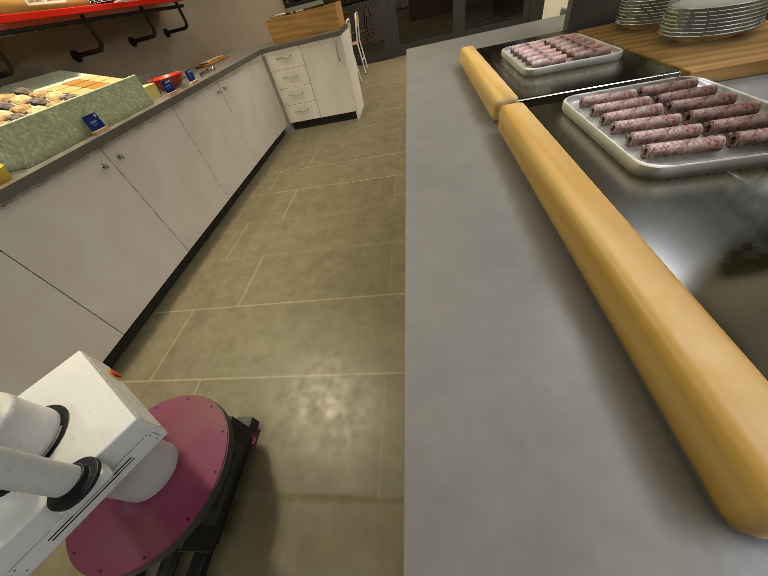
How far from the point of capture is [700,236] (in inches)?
11.46

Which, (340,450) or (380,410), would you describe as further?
(380,410)

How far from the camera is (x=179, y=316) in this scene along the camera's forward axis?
1.744m

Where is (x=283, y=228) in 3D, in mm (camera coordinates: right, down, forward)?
(-765, -453, 2213)

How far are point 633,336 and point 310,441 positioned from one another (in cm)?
114.3

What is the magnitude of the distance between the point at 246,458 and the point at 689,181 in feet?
4.530

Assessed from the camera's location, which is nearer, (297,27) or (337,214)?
(337,214)

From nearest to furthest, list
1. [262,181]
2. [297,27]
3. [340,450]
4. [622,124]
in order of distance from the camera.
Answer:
1. [622,124]
2. [340,450]
3. [262,181]
4. [297,27]

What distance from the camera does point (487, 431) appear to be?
0.798 feet

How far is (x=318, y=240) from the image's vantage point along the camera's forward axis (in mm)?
2022

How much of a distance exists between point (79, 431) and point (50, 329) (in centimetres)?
102.5

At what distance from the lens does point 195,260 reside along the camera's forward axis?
2.131 meters

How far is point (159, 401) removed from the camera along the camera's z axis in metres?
1.363

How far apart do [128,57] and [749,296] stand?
3667 mm

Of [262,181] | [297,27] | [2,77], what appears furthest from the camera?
[297,27]

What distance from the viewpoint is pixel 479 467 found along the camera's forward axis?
0.746 feet

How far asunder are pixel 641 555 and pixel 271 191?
2982 millimetres

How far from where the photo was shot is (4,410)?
22.47 inches

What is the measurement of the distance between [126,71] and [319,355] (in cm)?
284.6

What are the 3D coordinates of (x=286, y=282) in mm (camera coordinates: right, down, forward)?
(-597, -34, 1780)

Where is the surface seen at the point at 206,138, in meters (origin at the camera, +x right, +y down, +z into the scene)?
(-1.398, -1.177, 2.289)

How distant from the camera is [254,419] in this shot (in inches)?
46.18

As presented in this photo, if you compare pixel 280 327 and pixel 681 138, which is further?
pixel 280 327
